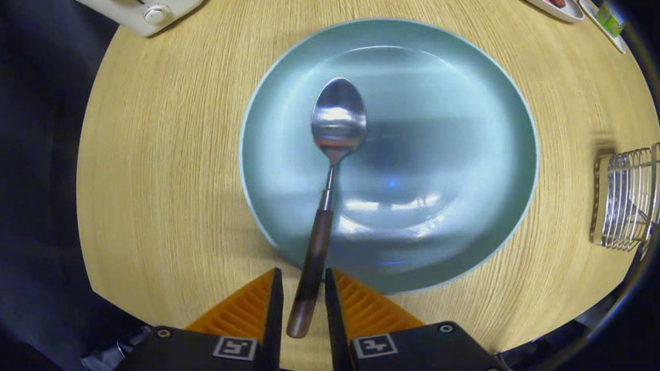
What's the distance to the shiny silver metal spoon at (337, 124) from the camera position in centimeters?

17.1 centimeters

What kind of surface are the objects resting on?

A light wood-grain tabletop

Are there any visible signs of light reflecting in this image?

Yes, bright glare and reflected highlights show on the glossy surfaces near the middle of the image.

the depth at the big round plate at (457, 137) in centimeters?

16.5 centimeters

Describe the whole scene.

A dark-handled metal spoon rests on a large blue-green plate, with its handle extending over the rim between two black and orange gripper fingers. The plate sits on a light wooden table, with a metal wire rack at the right and part of a white object with a knob at the top left. Parts of other dishes show at the top right corner.

Tell me the distance from the camera to the round wooden table at (172, 192). Use centimeters.

21.4 centimeters

